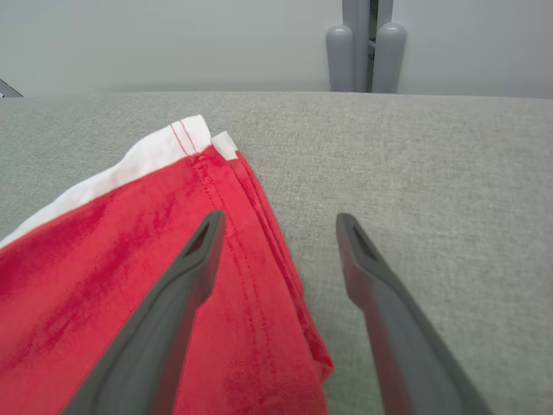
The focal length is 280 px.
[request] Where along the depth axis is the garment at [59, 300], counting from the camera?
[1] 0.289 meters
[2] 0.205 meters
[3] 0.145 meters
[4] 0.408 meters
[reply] 3
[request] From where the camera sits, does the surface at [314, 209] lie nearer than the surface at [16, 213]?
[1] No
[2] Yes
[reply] 2
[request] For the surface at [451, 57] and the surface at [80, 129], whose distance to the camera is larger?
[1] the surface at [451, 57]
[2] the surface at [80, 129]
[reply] 1
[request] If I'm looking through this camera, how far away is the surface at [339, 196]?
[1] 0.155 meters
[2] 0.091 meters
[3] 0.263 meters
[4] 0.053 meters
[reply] 1
